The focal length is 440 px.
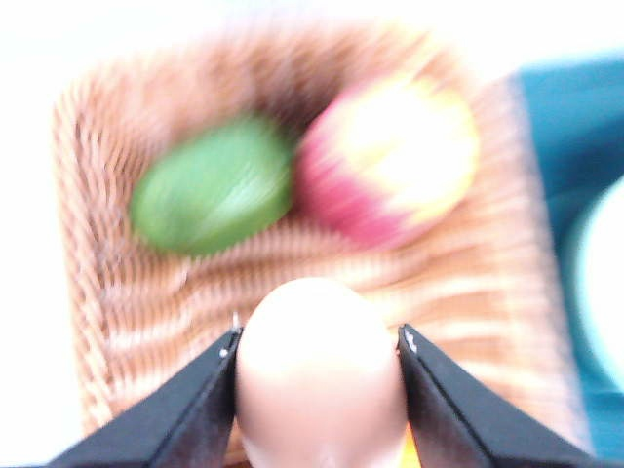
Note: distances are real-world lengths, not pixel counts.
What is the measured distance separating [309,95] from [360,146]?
0.060 metres

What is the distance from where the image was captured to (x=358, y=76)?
228mm

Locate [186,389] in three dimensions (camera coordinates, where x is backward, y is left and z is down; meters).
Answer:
(-0.091, 0.028, 0.032)

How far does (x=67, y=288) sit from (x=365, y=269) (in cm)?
14.7

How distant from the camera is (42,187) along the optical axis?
25.8 centimetres

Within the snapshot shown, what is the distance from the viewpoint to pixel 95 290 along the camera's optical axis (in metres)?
0.199

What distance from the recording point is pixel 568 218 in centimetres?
27.6

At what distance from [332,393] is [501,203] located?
0.477 ft

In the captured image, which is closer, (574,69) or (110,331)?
(110,331)

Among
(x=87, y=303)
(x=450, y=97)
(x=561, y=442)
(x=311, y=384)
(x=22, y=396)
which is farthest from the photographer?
(x=22, y=396)

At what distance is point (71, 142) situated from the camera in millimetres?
201

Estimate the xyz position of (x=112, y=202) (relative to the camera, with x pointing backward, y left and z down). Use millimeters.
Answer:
(-220, 105, -15)

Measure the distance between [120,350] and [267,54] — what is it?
0.506ft

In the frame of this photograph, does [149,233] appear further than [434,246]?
No

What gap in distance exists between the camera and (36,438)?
0.237 meters

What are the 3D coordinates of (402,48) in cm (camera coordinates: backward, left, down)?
(-21.5, -3.8, -9.0)

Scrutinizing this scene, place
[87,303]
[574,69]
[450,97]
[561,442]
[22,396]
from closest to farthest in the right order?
1. [561,442]
2. [87,303]
3. [450,97]
4. [22,396]
5. [574,69]

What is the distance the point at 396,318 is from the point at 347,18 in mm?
160

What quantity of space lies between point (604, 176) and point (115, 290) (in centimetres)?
29.2

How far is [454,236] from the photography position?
21.8 cm

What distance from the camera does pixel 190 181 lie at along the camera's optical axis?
198 mm

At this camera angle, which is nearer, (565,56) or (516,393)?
(516,393)

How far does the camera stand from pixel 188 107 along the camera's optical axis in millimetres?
226
